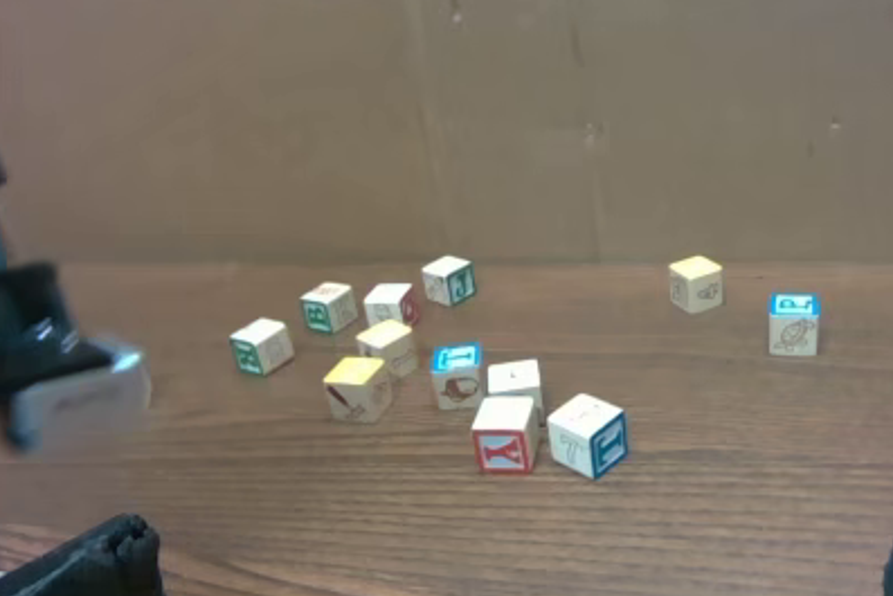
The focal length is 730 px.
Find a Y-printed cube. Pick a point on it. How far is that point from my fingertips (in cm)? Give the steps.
Where the fingertips would meet: at (538, 557), depth: about 9.5 cm
Y-printed cube: at (588, 419), depth: about 38.7 cm
Forward = object depth - fingertip depth = 38.7 - 9.5 = 29.2 cm
Right of the fingertips: about 2.6 cm
Down from the fingertips: about 3.4 cm
Total distance = sqrt(forward^2 + right^2 + down^2) = sqrt(29.2^2 + 2.6^2 + 3.4^2) = 29.5 cm
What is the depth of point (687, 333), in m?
0.515
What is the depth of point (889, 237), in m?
0.574
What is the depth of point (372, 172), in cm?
69.3
